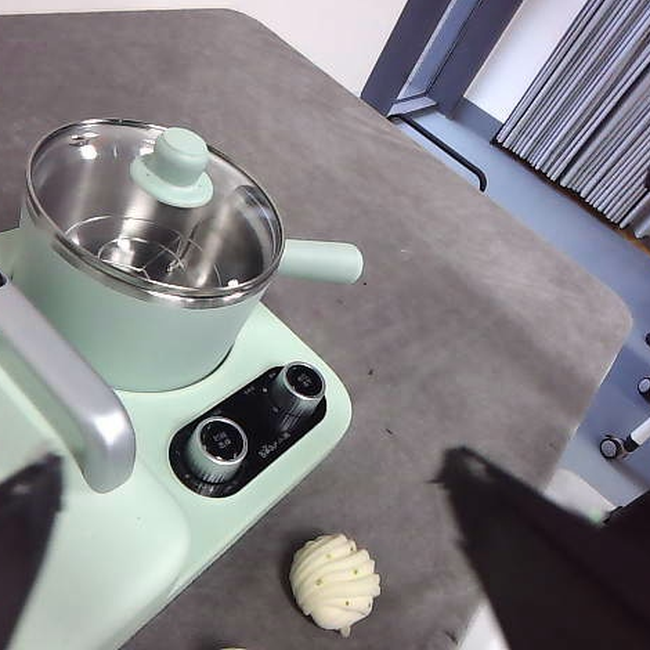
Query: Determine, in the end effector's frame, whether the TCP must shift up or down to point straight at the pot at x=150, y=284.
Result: Down
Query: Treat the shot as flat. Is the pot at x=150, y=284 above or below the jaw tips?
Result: Above
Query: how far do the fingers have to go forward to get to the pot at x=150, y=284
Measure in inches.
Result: 8 in
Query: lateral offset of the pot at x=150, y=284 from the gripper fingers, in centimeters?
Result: Left by 6 cm
